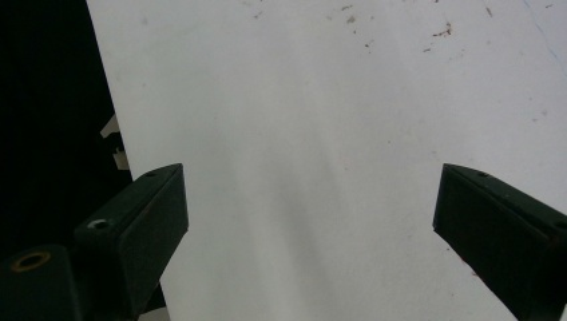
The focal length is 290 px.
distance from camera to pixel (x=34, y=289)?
Roughly 2.0in.
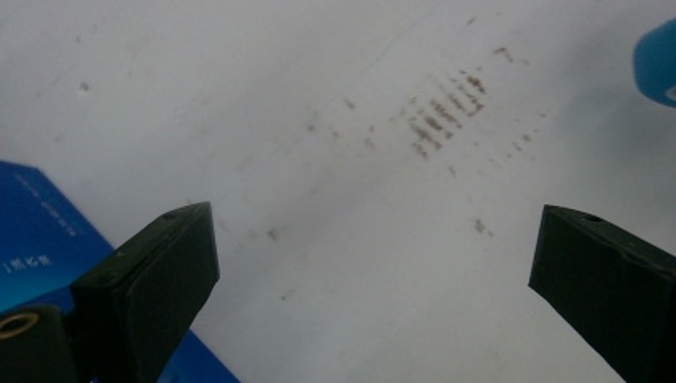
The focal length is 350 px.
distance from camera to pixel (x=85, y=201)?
Roughly 8.5in.
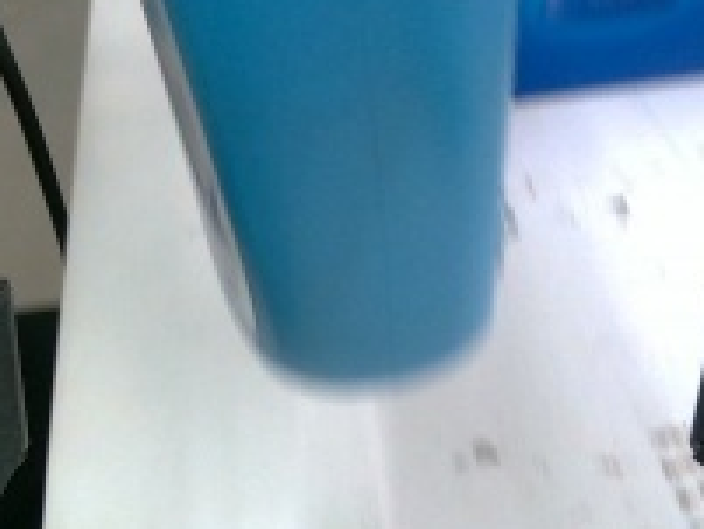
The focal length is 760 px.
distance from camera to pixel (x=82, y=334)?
Roughly 12.5in.
